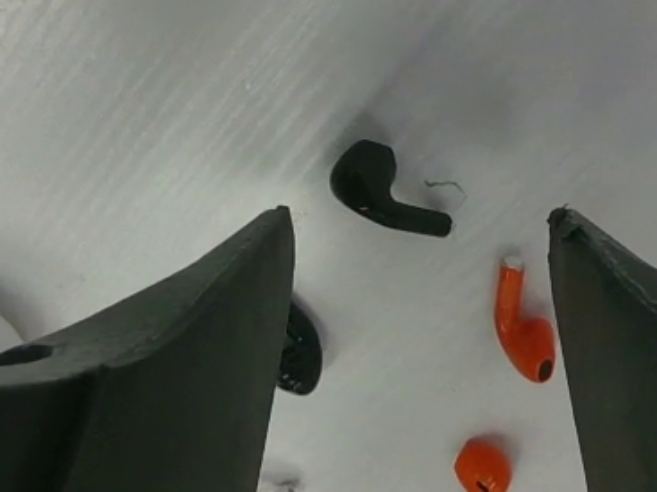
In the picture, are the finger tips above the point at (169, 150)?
No.
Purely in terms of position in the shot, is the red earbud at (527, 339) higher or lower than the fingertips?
The red earbud at (527, 339) is lower in the shot.
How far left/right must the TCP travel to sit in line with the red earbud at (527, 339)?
It's 2.7 centimeters to the right.
